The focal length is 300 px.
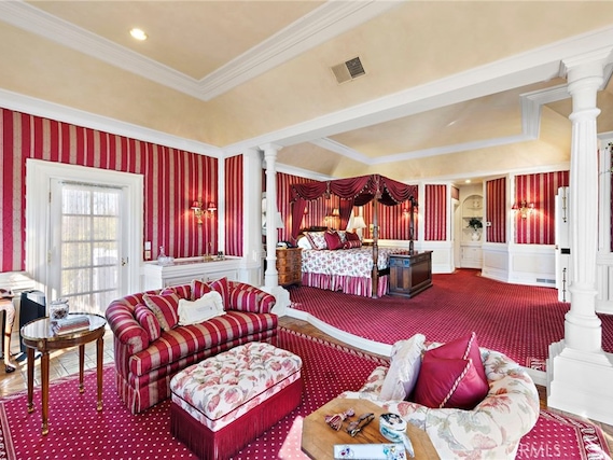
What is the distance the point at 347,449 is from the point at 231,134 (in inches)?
190

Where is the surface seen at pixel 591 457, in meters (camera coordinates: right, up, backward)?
(1.82, -1.44, -1.81)

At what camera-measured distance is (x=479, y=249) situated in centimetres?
938

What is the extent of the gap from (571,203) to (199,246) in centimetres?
509

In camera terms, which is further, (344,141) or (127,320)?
(344,141)

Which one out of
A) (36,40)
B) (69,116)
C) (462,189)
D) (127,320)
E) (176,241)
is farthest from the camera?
(462,189)

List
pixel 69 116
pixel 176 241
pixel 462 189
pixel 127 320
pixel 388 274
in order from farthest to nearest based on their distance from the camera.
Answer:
pixel 462 189, pixel 388 274, pixel 176 241, pixel 69 116, pixel 127 320

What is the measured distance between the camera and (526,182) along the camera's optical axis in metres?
6.98

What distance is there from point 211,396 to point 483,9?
353 cm

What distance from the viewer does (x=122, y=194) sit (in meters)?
4.48

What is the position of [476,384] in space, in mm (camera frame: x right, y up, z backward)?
(835, -752, -1419)

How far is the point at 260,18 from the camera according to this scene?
3039mm

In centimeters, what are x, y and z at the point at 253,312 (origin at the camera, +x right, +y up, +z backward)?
(-58, -93, -337)

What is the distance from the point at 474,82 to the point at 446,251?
671 centimetres

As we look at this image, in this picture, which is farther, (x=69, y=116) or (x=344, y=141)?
(x=344, y=141)

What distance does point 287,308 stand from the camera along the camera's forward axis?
16.2 feet

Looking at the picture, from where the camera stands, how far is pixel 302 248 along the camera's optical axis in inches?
272

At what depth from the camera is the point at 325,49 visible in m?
3.24

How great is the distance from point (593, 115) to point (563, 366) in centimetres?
204

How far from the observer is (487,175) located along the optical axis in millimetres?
7551

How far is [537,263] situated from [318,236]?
521 centimetres

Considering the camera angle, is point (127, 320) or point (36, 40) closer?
point (127, 320)

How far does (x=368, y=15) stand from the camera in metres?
2.79
